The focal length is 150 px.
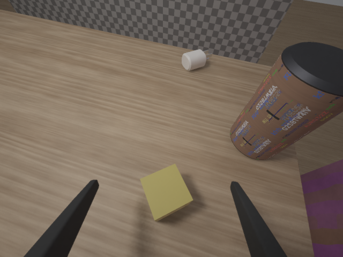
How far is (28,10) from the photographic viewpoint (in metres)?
0.61

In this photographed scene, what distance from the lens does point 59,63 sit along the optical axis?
0.949 feet

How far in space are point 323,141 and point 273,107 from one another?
5.266ft

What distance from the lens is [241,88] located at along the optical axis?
0.28 m

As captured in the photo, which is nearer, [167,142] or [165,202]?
[165,202]

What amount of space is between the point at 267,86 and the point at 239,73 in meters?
0.18

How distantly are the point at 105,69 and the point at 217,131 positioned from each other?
0.758ft

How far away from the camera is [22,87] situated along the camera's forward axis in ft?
0.83

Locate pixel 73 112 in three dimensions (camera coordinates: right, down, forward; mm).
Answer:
(-147, -24, 229)

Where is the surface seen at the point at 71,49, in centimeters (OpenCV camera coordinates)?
(-20.9, -16.4, 31.7)

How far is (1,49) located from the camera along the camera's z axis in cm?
30.5

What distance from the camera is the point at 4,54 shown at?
29.7 cm

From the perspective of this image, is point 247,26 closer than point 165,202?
No

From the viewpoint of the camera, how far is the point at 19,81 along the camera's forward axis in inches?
10.20

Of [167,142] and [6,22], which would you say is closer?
[167,142]

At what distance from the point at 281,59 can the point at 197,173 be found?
0.461 feet

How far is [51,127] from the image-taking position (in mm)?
213
